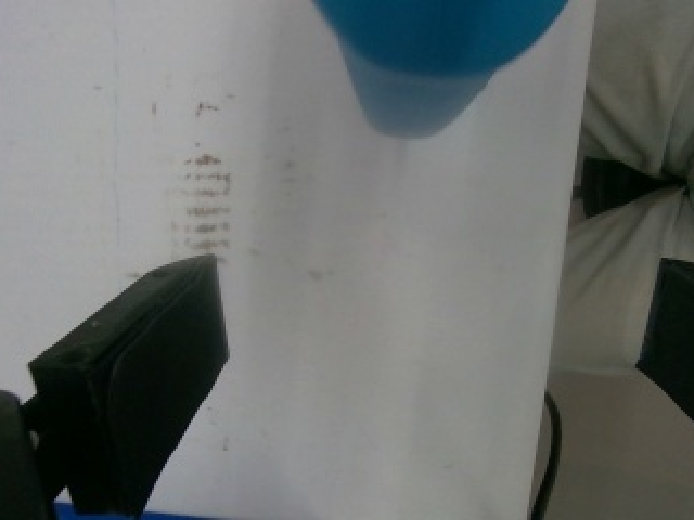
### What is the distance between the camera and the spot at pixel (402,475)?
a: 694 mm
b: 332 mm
b

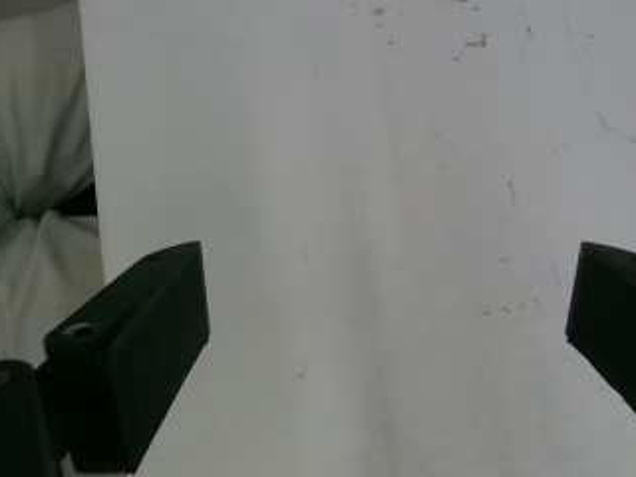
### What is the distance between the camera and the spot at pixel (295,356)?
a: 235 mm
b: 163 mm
a

